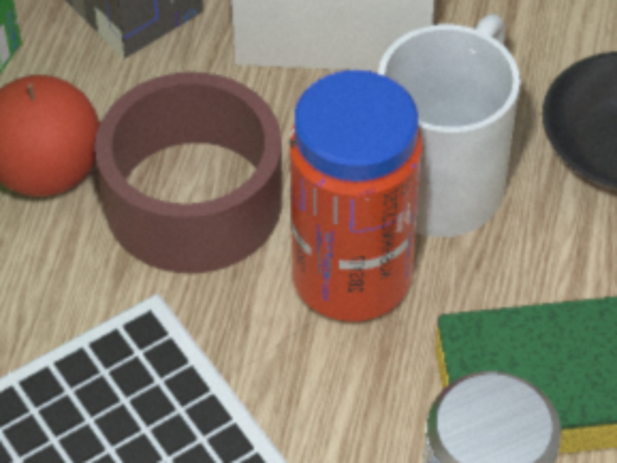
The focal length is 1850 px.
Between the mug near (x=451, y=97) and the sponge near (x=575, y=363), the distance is 6.6 inches.
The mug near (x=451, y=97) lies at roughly 37.6 inches from the camera.
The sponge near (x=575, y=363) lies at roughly 34.0 inches from the camera.
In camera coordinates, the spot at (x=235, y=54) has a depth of 39.6 inches.
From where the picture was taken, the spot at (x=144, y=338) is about 35.0 inches away.
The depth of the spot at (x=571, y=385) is 33.7 inches.
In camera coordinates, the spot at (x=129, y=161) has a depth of 37.8 inches.
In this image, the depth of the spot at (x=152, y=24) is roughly 39.8 inches.
